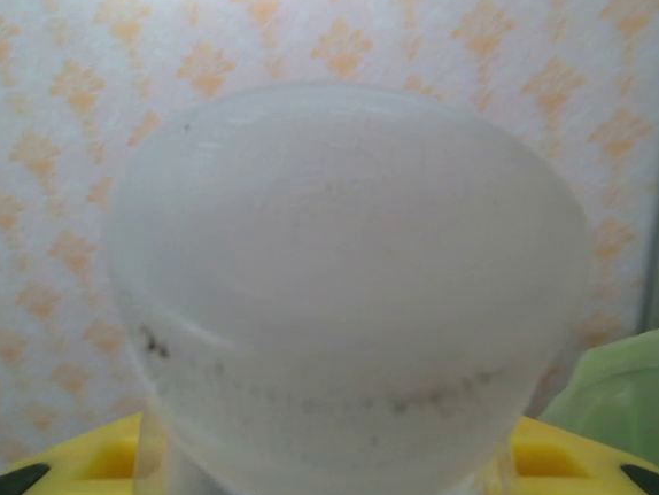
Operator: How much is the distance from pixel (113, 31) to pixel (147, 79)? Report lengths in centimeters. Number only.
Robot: 5
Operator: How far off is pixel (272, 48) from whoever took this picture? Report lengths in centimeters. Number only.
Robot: 46
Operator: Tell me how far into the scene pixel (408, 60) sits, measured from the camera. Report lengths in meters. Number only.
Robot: 0.45
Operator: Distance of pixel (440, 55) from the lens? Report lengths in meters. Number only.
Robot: 0.45
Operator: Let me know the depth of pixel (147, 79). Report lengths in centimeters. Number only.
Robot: 47
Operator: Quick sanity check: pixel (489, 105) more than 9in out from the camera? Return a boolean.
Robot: True
